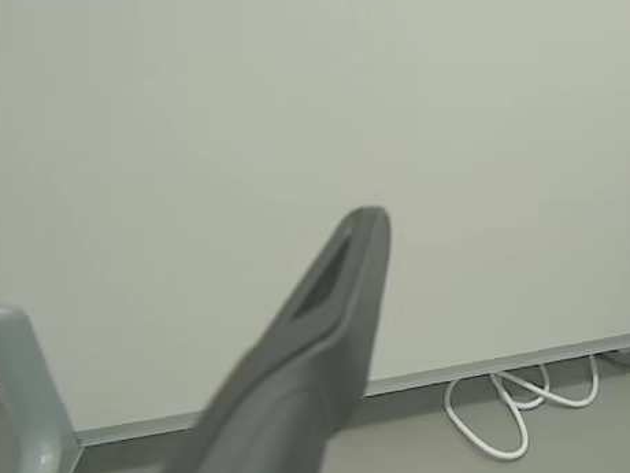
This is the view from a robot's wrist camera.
> what depth is the spot at pixel (553, 458) at
Use centimetres. Tell me briefly.
Around 73.9 cm.
> Identify whichever of the spot at pixel (32, 459) and the spot at pixel (410, 84) lies farther from the camera. Answer in a sentence.
That's the spot at pixel (32, 459).
> Which of the spot at pixel (580, 396) and the spot at pixel (299, 129) is at the front, depth-wise? Answer in a sentence.
The spot at pixel (299, 129) is nearer the lens.
> I'd like to know which is nearer the camera: the spot at pixel (69, 268) or the spot at pixel (247, 409). Answer in a sentence.
The spot at pixel (247, 409) is closer.
